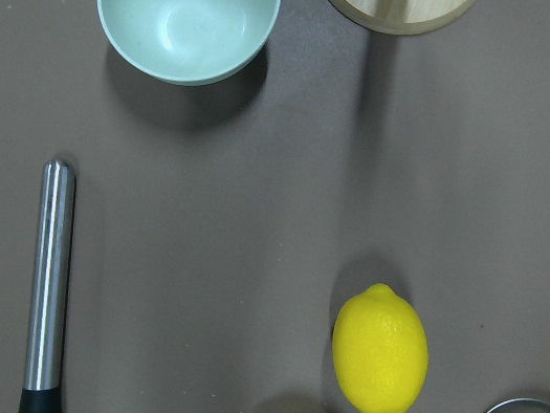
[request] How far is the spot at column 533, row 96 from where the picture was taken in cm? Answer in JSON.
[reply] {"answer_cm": 39.9}
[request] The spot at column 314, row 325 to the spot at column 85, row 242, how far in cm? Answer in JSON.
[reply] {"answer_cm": 19.2}
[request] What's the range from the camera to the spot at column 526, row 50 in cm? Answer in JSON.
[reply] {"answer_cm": 40.3}
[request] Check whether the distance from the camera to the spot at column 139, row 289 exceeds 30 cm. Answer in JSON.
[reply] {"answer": true}
